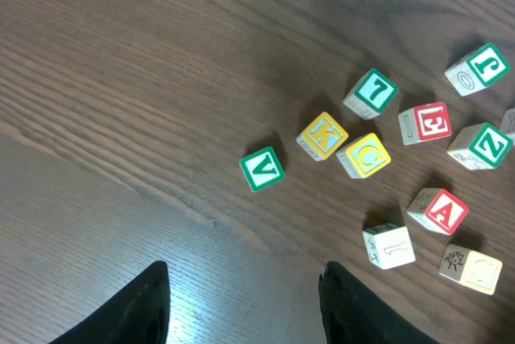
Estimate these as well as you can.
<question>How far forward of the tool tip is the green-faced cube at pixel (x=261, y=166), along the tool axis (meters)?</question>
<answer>0.172 meters</answer>
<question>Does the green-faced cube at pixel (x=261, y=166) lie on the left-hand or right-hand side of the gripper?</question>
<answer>right</answer>
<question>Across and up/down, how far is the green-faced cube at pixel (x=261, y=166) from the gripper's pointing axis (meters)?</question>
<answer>right: 0.016 meters / down: 0.046 meters</answer>
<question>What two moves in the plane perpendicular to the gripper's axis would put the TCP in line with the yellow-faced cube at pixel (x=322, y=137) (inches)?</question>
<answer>right: 2.7 inches / down: 1.0 inches</answer>
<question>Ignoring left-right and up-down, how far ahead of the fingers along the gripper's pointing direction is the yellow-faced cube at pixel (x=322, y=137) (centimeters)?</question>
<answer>18.4 centimeters</answer>
